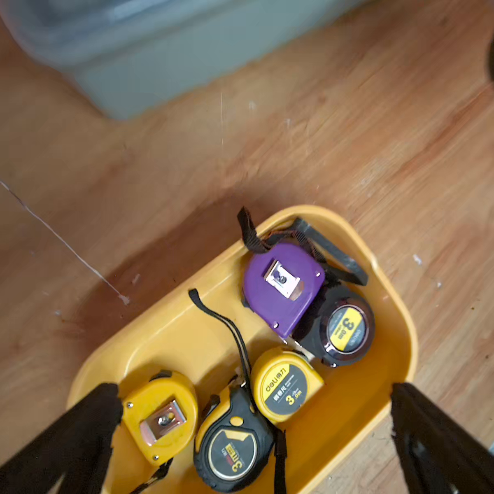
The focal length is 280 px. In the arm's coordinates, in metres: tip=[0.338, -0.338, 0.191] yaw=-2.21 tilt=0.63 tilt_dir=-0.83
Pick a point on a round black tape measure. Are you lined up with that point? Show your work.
Round black tape measure: at (335, 330)
Spot straight below the gripper: (223, 325)
Error right in the image ≈ 0.093 m
Error up in the image ≈ -0.001 m
Image right, in the arm's axes = (cos(yaw), sin(yaw)) = (cos(-2.21), sin(-2.21)) = (-0.597, -0.803)
Image up, in the arm's axes = (-sin(yaw), cos(yaw)) = (0.803, -0.597)
Move = error right × image right + error up × image up = 0.093 × (-0.597, -0.803) + (-0.001) × (0.803, -0.597) = (-0.056, -0.074) m
Target = tip + move = (0.338, -0.338) + (-0.056, -0.074) = (0.282, -0.412) m
Distance to move = √((-0.056)² + (-0.074)²) = 0.093 m
Lined up (within 0.02 m)? 0.093 ≥ 0.02, so no
